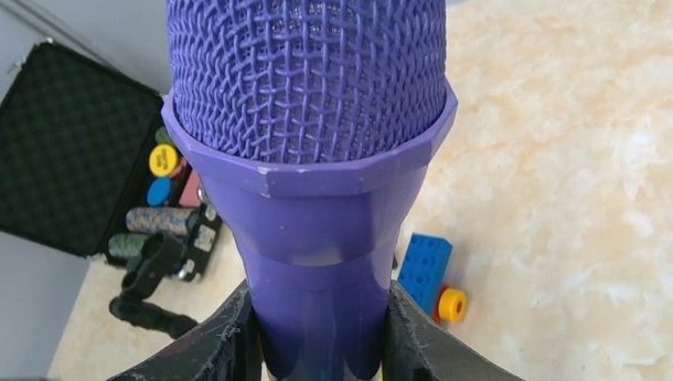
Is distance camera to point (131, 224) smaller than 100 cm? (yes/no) Yes
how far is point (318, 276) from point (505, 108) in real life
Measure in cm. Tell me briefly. Roughly 43.5 cm.
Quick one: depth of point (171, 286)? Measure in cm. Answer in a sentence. It's 65.8 cm away.
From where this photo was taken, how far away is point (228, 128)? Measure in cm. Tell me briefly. Roughly 7.4 cm from the viewpoint.
